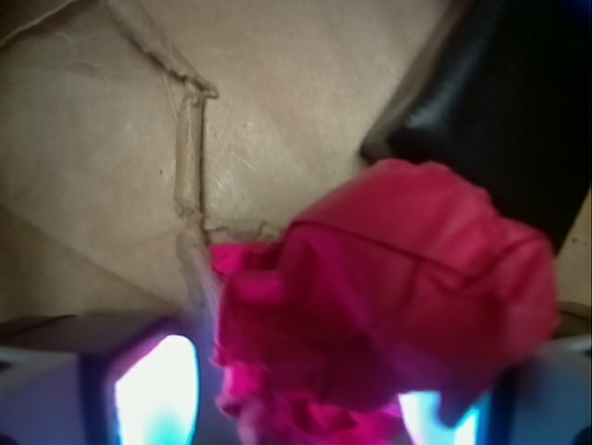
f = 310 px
Operator: Checking: how far is pixel (172, 68) from my camera right now in cm? Answer in JSON.
Robot: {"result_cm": 6.5}
Operator: Checking: how far is pixel (362, 109) from my camera right now in cm? Answer in JSON.
Robot: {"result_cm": 7.0}
Operator: Checking: how far is pixel (355, 136) from my camera right now in cm? Answer in JSON.
Robot: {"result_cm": 7.0}
Operator: Checking: how far is pixel (309, 127) from my camera right now in cm? Answer in JSON.
Robot: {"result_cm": 6.9}
Operator: Checking: how far is pixel (250, 166) from my camera right now in cm? Answer in JSON.
Robot: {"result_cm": 6.8}
Operator: Checking: how far is pixel (159, 247) from my camera right now in cm? Answer in JSON.
Robot: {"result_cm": 6.7}
